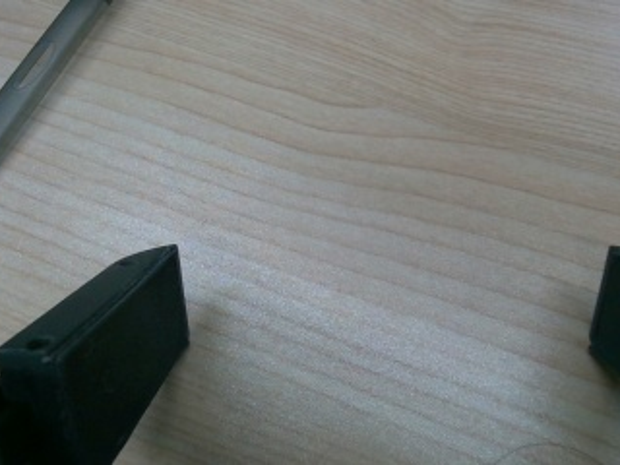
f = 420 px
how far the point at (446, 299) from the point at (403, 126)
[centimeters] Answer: ~5 centimeters
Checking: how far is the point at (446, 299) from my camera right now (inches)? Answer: ~4 inches
